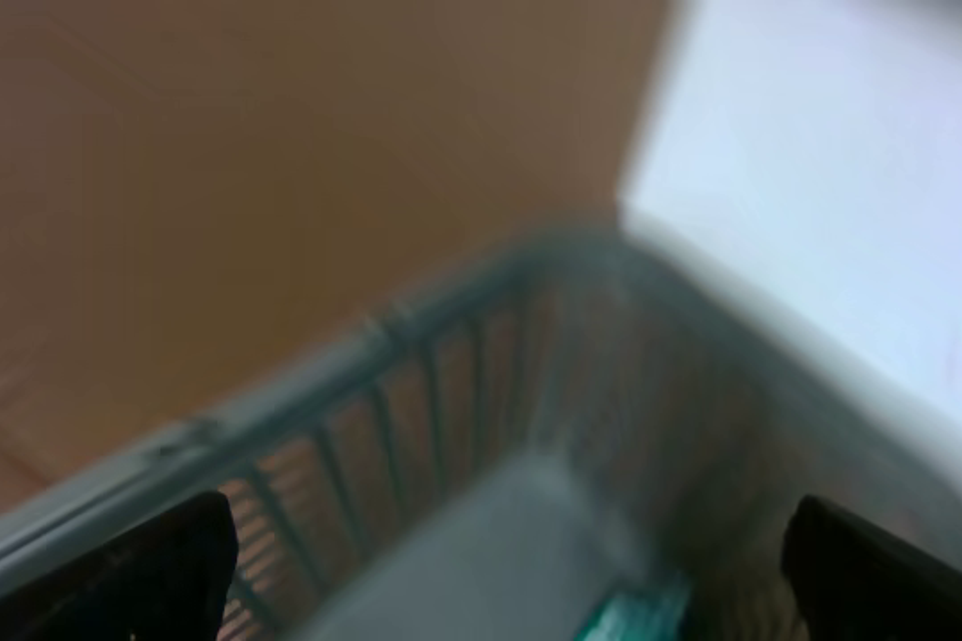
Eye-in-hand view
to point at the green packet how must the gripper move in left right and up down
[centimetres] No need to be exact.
right: 10 cm, down: 30 cm

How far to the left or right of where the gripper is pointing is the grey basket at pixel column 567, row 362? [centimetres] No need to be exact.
right: 4 cm

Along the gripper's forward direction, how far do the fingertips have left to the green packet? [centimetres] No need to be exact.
21 cm

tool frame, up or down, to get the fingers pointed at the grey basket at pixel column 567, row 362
down

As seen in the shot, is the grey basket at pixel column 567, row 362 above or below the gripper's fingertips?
above

